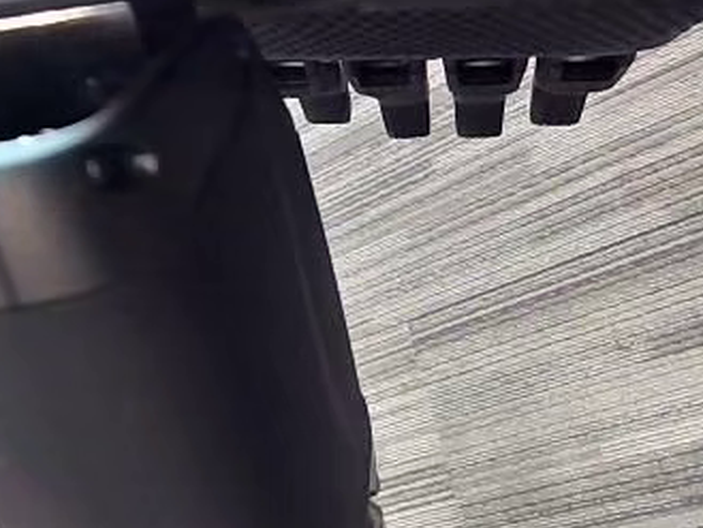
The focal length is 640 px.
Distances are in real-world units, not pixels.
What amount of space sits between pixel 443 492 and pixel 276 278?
0.63 metres

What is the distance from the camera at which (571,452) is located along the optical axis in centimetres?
58.3

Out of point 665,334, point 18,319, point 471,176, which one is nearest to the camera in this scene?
point 18,319

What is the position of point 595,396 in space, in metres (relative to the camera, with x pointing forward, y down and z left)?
(0.573, 0.119, -0.222)

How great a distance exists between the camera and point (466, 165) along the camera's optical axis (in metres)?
0.66

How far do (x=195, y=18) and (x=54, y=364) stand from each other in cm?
3.1

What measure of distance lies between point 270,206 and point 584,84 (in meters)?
0.07

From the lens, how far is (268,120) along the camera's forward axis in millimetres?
65

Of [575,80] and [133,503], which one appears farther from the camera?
[575,80]

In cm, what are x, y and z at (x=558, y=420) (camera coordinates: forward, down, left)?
(59.0, 14.3, -19.3)

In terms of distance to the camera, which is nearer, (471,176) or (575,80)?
(575,80)

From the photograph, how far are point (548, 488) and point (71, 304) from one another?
613 millimetres

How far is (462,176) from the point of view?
660 mm

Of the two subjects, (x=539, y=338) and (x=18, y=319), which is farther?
(x=539, y=338)

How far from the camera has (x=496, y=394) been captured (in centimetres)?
62.3

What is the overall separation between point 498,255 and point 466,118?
20.24 inches

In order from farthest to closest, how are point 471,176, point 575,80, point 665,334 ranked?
1. point 471,176
2. point 665,334
3. point 575,80

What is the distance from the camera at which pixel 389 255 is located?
69.9cm

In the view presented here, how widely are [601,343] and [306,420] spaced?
559 millimetres

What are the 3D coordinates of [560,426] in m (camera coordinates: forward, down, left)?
(0.589, 0.149, -0.194)

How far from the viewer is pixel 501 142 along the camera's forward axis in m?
0.64

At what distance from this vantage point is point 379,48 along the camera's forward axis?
0.08 meters

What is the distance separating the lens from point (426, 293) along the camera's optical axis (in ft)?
2.21
